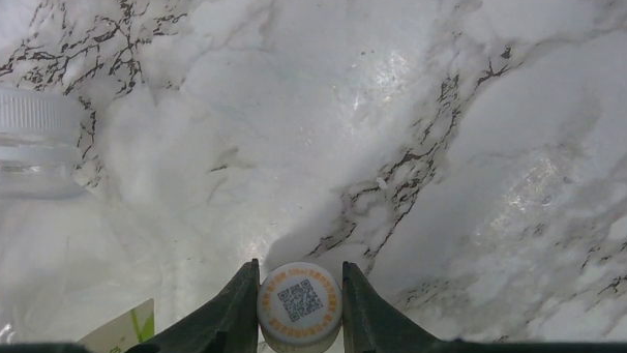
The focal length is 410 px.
With pixel x growing to the right, is the gripper's x-coordinate smaller or larger than the bottle @ (73, 260)'s in the camera image?
Larger

Which direction of camera yaw, left or right, would take the bottle @ (73, 260) farther from the middle of the image?
Right

